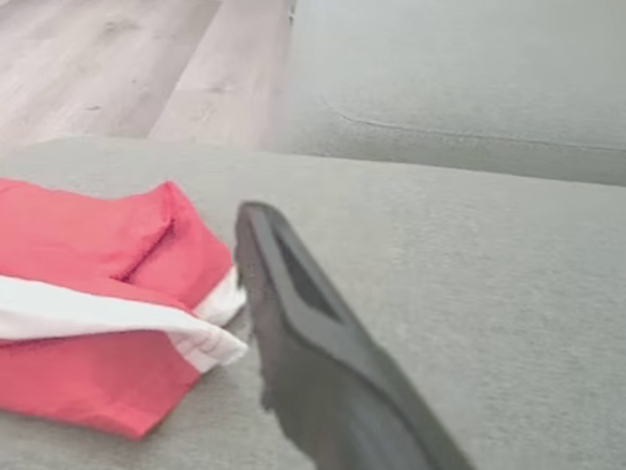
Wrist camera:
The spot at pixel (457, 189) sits 51.2 centimeters from the camera.
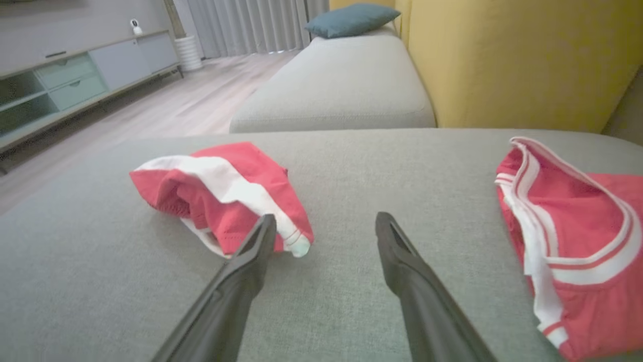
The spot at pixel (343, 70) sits 79.0 centimeters from the camera.
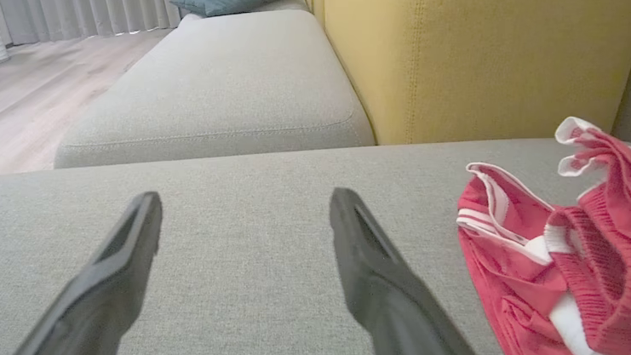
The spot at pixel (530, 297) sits 26.6 centimeters from the camera.
